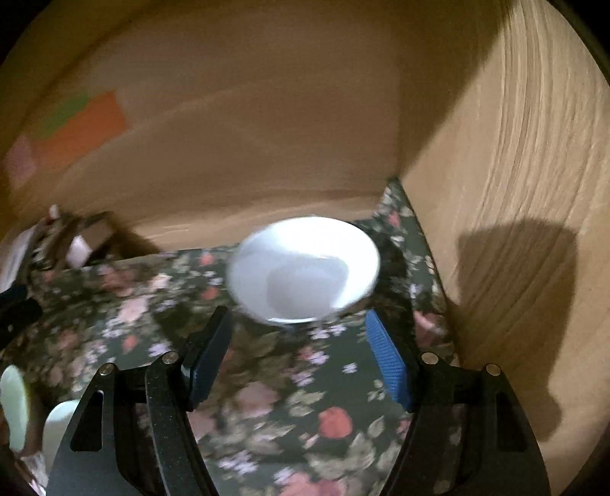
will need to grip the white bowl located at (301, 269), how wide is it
about 14.2cm
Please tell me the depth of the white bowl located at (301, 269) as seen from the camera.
about 27.3cm
